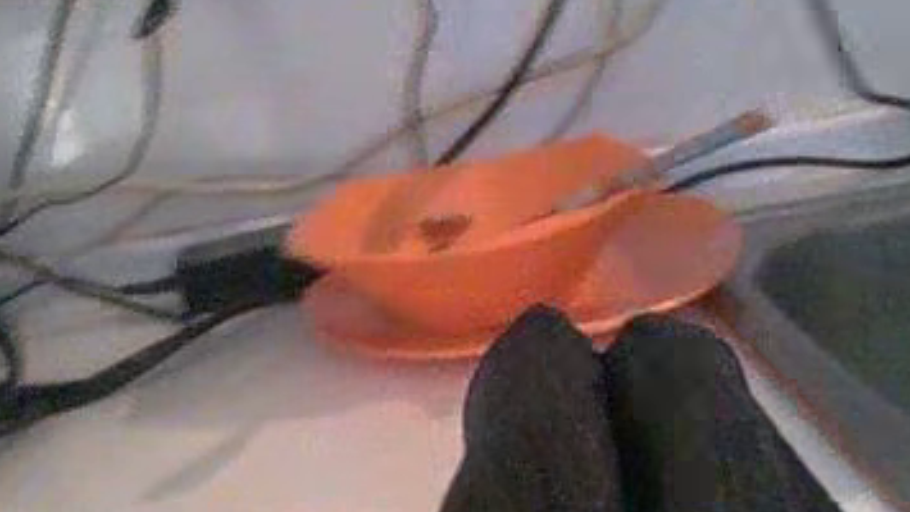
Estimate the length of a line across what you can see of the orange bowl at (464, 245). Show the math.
Actual span ≈ 12.8 cm
Endpoints: (331, 270), (623, 216)
Span in pixels = √((623 - 331)² + (270 - 216)²) = 297 px
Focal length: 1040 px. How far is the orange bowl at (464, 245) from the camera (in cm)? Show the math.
Depth = focal length · actual span / span in pixels = 1040 · 12.8 / 297 = 44.8 cm
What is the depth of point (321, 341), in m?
0.531
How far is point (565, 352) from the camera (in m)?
0.090
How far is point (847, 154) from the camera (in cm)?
66.4
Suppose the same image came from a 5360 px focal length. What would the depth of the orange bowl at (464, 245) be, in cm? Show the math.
Depth = focal length · actual span / span in pixels = 5360 · 12.8 / 297 = 231.0 cm
